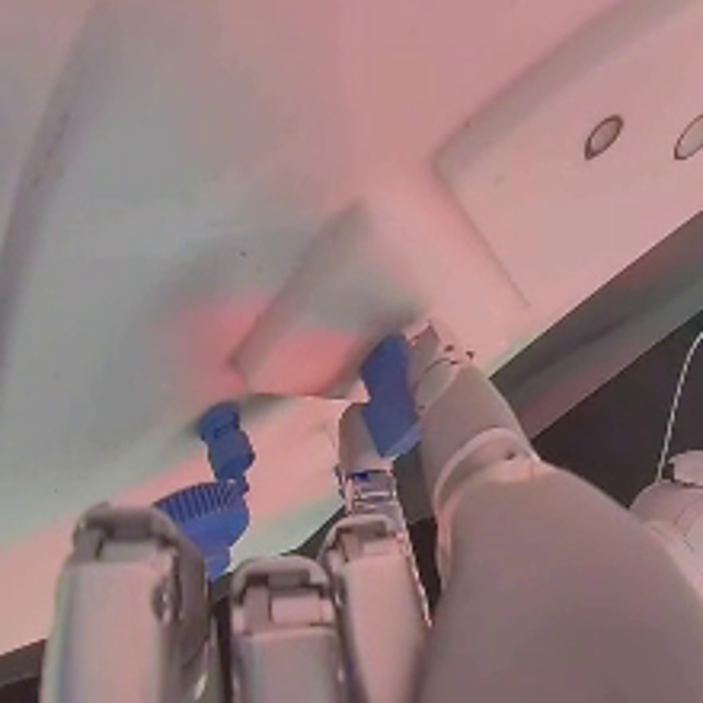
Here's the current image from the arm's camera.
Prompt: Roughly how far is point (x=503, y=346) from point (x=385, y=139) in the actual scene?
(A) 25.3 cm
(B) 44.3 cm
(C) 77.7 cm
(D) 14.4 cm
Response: D

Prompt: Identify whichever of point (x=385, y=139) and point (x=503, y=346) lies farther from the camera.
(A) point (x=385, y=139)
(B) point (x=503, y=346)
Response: B

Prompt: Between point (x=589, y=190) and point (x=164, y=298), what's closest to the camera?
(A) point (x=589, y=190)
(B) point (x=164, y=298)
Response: B

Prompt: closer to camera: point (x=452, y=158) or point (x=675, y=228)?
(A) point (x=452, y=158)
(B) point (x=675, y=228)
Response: A

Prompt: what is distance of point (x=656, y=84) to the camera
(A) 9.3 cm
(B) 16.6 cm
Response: A

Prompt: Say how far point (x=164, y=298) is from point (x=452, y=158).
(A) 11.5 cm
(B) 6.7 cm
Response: B

